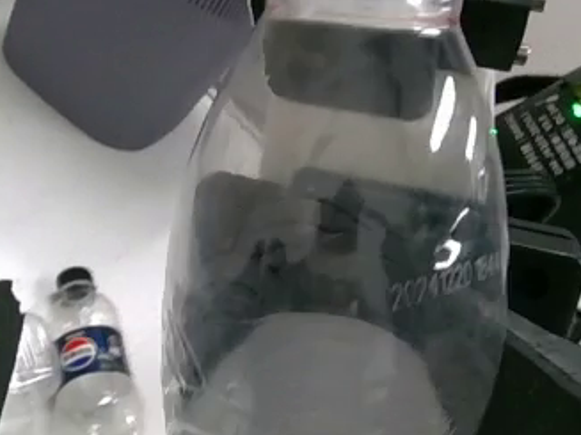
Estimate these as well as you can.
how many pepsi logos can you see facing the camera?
just one

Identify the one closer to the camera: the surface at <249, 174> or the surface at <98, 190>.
The surface at <249, 174>

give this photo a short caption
clear plastic bottle up close

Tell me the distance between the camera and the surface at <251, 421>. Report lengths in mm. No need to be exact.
95 mm

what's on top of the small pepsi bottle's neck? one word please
cap

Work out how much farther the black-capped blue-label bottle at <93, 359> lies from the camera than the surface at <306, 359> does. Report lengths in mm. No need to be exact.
403 mm

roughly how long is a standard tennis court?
a tennis court is about 23.8 metres long.

